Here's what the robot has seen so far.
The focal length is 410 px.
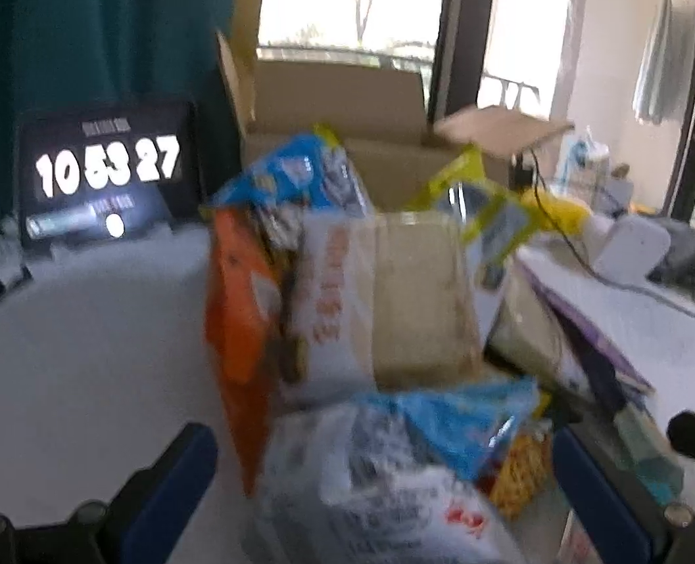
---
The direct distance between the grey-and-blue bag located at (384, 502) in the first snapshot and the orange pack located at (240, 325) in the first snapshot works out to 9.3 cm.
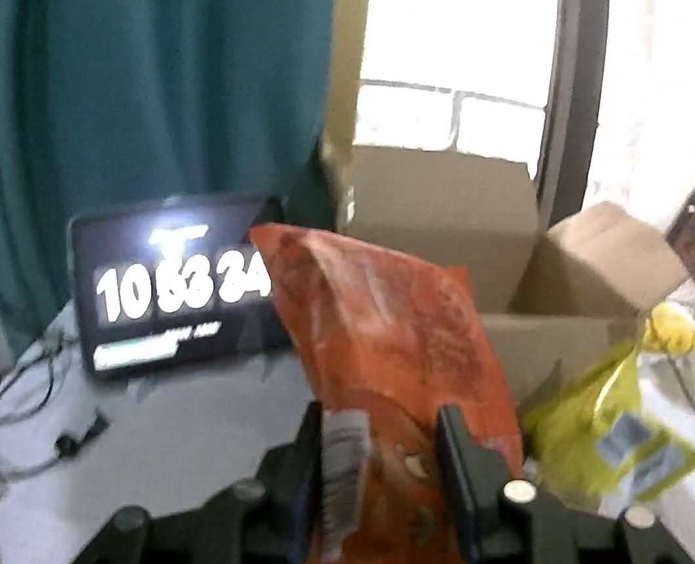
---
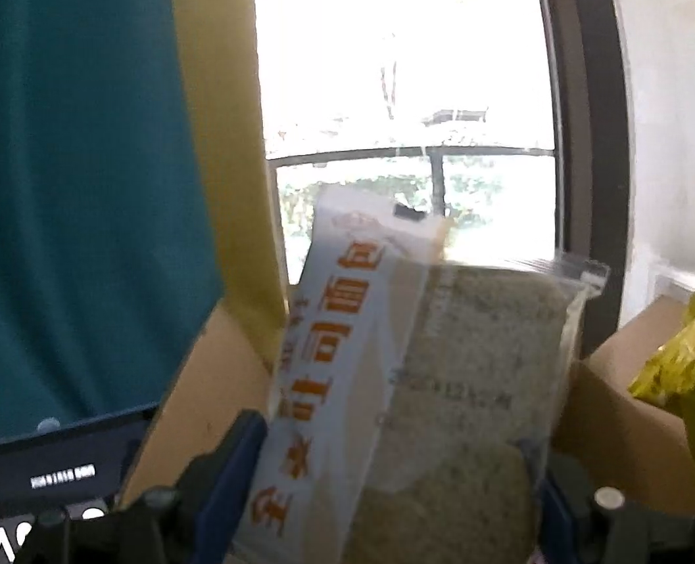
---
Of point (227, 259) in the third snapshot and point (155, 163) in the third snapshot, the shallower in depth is point (155, 163) in the third snapshot.
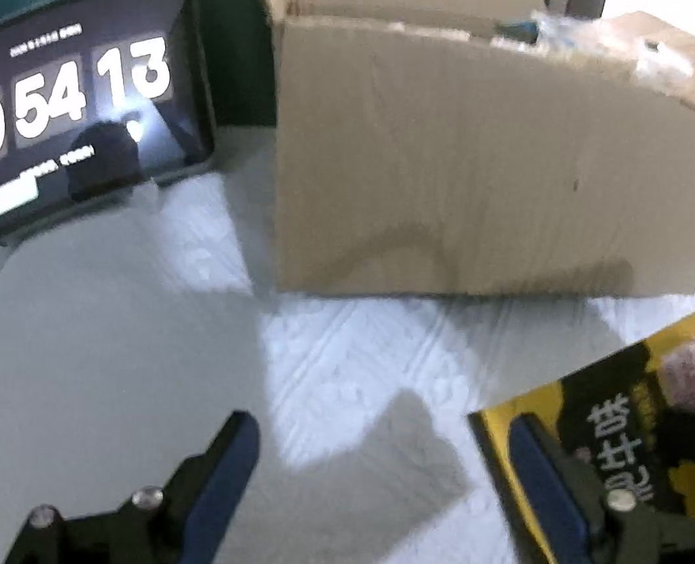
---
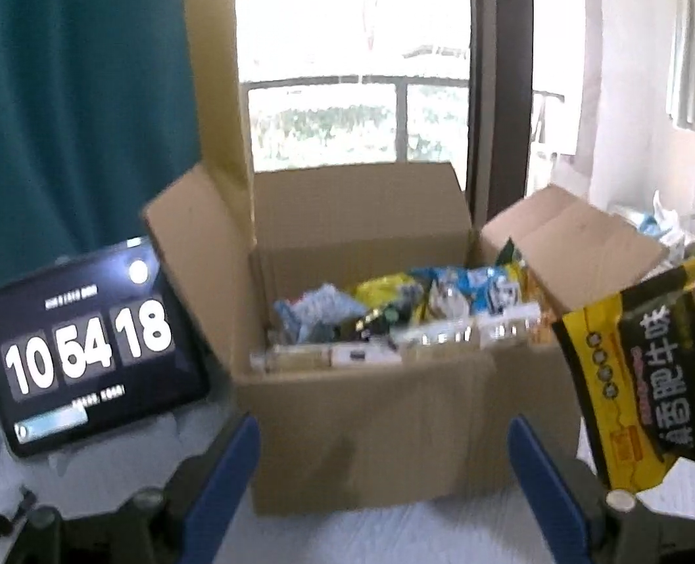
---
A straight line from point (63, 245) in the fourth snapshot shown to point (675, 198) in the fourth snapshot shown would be 38.2 cm long.
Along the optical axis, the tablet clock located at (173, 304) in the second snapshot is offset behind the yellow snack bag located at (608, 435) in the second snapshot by 19.0 cm.
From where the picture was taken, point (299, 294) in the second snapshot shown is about 12.1 cm away.
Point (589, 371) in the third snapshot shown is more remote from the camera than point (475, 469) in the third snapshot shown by 24.2 cm.
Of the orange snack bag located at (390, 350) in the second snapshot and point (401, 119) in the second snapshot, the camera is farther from point (401, 119) in the second snapshot.
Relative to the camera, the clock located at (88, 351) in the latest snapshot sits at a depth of 33.9 cm.
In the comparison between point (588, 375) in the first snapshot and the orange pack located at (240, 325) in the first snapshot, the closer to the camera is the orange pack located at (240, 325) in the first snapshot.
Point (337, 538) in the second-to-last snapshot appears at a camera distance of 12.0 cm.
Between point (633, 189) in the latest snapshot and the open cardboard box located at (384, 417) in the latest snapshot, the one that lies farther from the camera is point (633, 189) in the latest snapshot.
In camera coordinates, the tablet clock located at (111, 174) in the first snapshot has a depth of 41.5 cm.
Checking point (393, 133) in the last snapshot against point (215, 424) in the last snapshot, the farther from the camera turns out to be point (393, 133) in the last snapshot.
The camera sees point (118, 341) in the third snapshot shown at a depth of 24.4 cm.
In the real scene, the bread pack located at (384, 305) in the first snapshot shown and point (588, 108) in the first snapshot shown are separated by 251.5 cm, point to point.
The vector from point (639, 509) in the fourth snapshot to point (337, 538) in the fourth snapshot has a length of 10.0 cm.
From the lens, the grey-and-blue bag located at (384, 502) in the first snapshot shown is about 8.8 cm away.
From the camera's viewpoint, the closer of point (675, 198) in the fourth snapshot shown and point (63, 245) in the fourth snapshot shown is point (675, 198) in the fourth snapshot shown.
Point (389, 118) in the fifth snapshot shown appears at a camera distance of 186.7 cm.
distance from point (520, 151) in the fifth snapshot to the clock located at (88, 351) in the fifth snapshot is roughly 58.6 cm
